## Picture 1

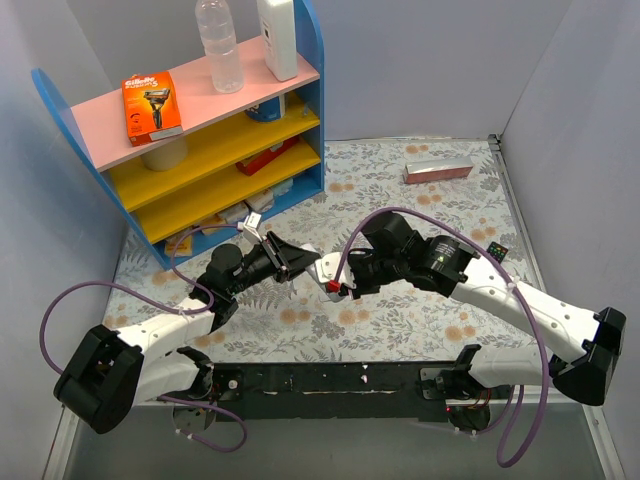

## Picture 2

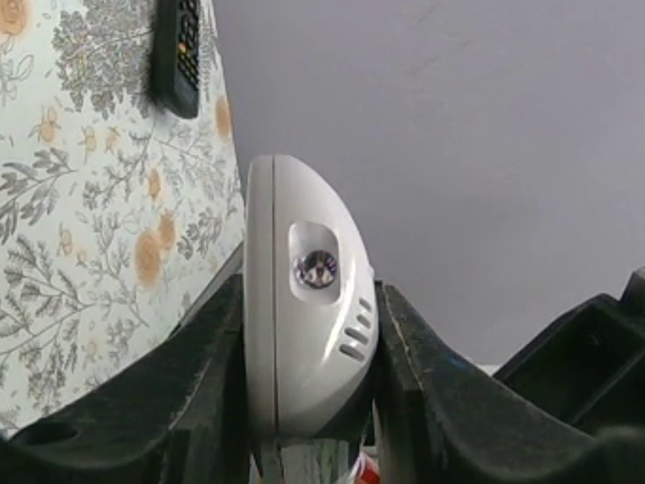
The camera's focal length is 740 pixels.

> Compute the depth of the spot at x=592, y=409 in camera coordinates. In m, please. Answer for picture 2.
0.211 m
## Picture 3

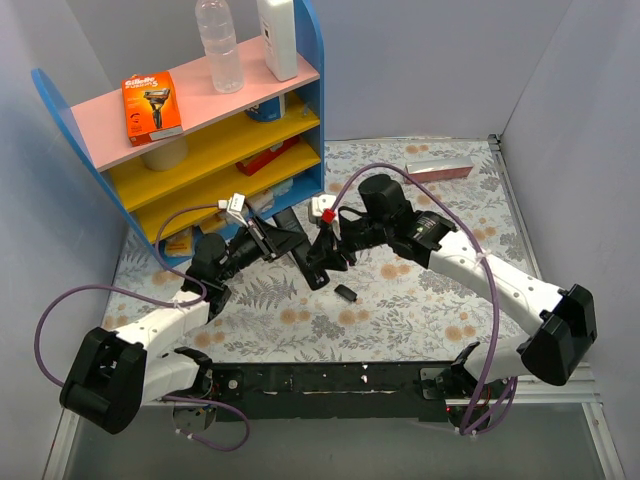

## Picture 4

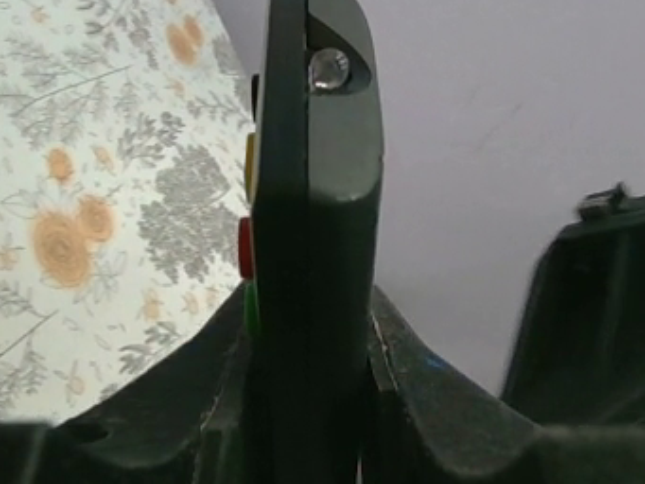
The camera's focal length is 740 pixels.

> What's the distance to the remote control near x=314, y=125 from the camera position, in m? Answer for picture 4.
0.075 m
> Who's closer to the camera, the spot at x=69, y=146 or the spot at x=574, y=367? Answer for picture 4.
The spot at x=574, y=367
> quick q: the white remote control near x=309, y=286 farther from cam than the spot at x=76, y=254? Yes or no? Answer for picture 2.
No
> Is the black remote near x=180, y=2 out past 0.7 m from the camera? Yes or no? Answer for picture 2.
No
